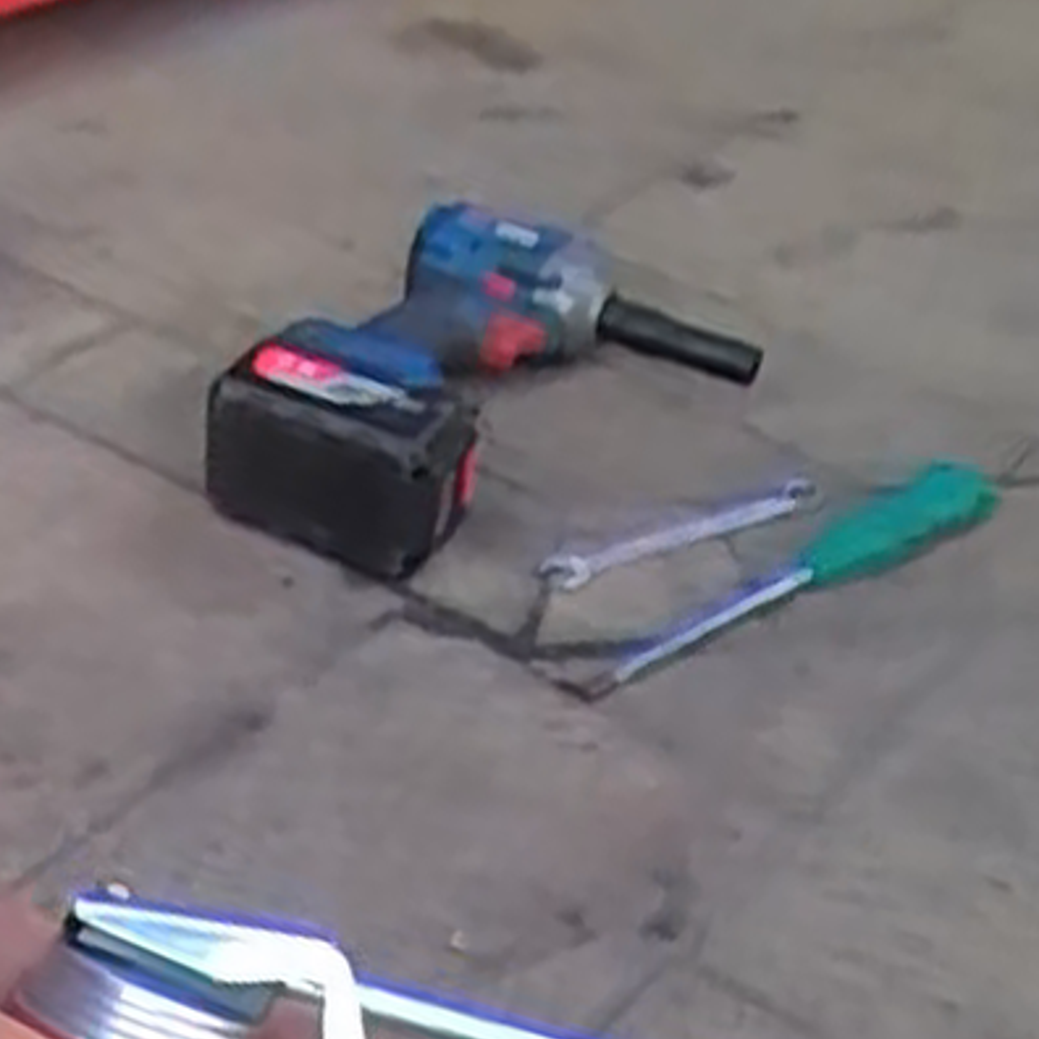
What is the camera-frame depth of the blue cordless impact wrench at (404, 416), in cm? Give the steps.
Edge pixels: (206, 487), (761, 353)
Actual size across the line of sight ≈ 27.3 cm
Size in the image = √((761 - 206)² + (487 - 353)²) = 571 px
Focal length ≈ 2010 px
Depth = focal length · actual size / size in the image = 2010 · 27.3 / 571 = 96.1 cm
